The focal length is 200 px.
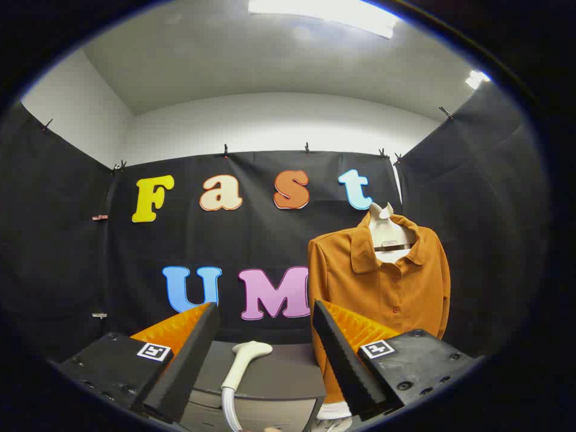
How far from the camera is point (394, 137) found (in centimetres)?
135.4

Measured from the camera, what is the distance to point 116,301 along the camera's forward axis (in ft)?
2.263

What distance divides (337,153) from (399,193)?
0.476m

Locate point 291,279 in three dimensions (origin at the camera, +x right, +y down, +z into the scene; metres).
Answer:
(0.020, 0.335, 0.860)

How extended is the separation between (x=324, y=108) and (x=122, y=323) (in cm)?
225.5

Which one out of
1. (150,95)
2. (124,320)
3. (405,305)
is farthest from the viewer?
(150,95)

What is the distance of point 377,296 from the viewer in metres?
0.368

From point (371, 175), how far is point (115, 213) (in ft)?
5.180

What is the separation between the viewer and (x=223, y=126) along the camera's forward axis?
4.011ft

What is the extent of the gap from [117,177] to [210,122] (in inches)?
32.33

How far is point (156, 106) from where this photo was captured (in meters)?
1.261

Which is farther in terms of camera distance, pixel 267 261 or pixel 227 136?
pixel 227 136

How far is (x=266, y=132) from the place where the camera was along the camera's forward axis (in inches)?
48.13

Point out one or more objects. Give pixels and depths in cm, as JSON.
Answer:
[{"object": "orange shirt", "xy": [378, 282], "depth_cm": 37.5}]

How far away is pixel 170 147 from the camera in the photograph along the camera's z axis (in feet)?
3.720

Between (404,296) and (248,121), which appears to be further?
(248,121)

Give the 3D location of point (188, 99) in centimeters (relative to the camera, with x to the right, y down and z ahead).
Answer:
(-85.1, -124.1, 131.0)

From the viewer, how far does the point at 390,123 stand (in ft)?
4.661
